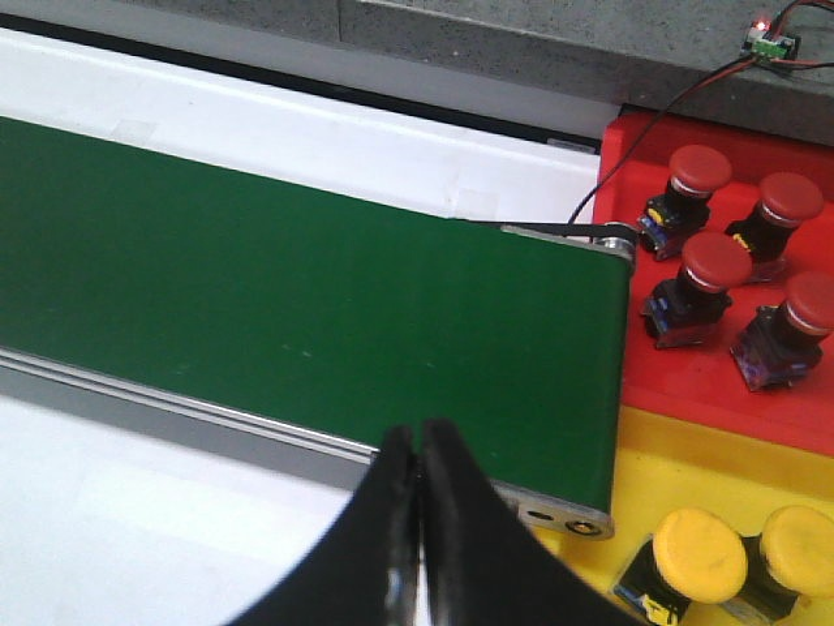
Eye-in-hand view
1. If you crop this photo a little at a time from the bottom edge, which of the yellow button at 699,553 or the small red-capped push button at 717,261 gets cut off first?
The yellow button.
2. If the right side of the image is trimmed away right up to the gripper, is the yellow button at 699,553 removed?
Yes.
